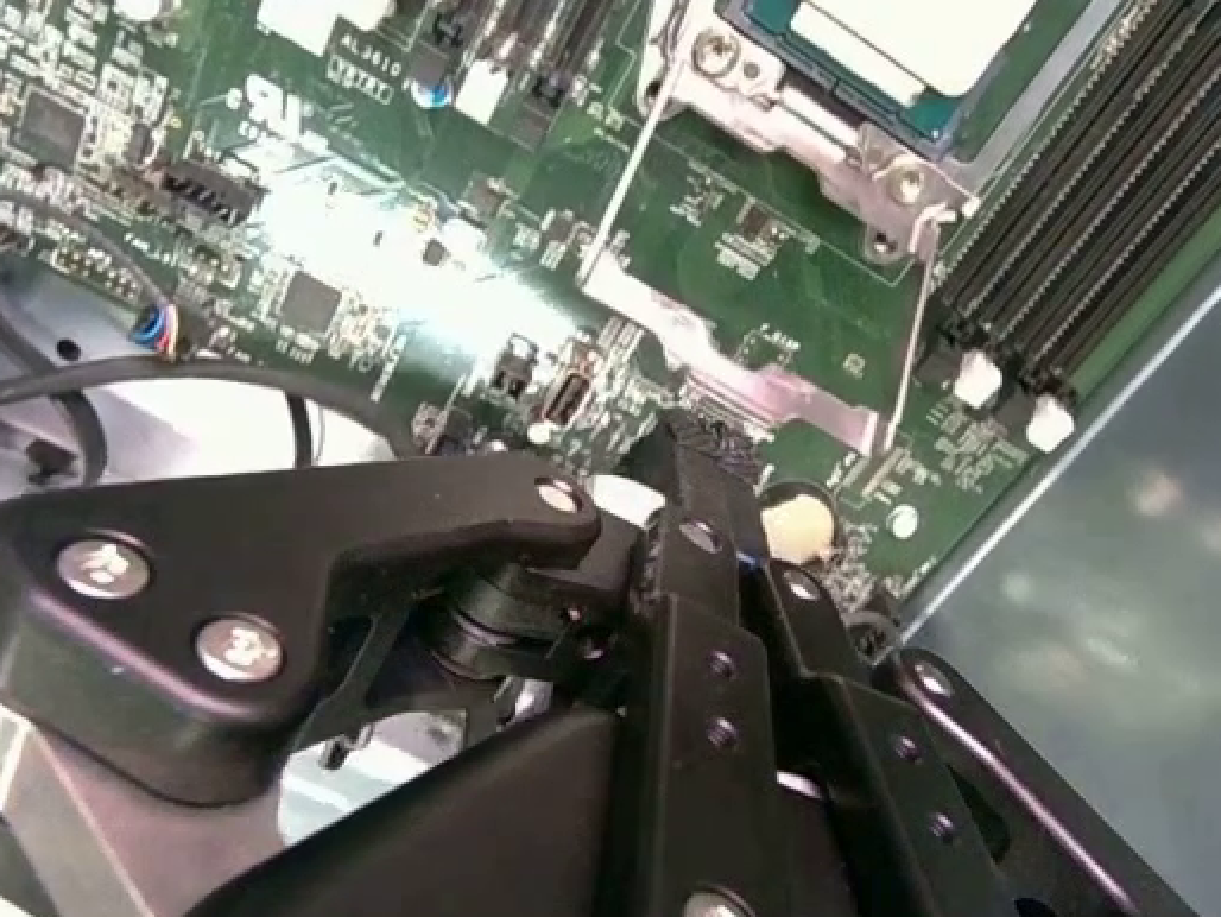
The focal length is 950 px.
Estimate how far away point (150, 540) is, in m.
0.073
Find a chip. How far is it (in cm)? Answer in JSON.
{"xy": [51, 129], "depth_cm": 18.7}
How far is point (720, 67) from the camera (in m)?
0.176
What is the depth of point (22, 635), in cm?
6.3
